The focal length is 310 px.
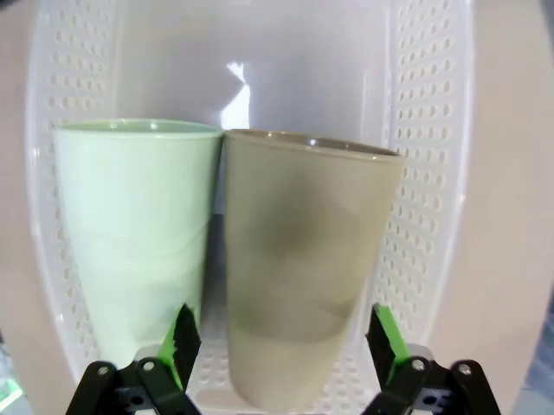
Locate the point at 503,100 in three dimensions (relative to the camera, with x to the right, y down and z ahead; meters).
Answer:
(0.186, -0.098, 0.205)

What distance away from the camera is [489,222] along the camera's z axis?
220 millimetres

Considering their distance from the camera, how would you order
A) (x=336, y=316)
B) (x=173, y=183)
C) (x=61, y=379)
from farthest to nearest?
(x=61, y=379) → (x=336, y=316) → (x=173, y=183)

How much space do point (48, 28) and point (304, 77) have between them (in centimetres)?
16.2

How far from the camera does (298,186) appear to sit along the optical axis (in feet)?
0.355

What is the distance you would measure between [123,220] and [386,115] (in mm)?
178

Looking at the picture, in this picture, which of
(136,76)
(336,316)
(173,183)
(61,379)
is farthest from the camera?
(61,379)

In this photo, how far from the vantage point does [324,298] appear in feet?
0.431

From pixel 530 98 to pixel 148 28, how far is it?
1.064 feet

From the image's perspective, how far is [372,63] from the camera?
0.199m

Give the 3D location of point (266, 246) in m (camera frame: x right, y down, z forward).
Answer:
(-0.006, 0.012, 0.124)

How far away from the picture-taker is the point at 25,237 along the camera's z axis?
0.212 m

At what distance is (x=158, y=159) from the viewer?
4.32 inches

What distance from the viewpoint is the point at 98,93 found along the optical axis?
0.169 m

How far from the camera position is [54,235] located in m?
0.135

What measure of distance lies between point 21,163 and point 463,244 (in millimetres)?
376

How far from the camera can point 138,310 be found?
0.134 metres

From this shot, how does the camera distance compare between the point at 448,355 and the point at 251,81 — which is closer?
the point at 251,81

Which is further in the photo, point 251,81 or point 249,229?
point 251,81

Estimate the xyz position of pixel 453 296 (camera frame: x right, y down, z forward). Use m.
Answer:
(0.142, 0.066, 0.229)

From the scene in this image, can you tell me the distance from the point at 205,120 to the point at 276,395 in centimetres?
18.0

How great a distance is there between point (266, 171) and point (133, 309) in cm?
9.0

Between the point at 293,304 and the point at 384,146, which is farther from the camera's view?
the point at 384,146
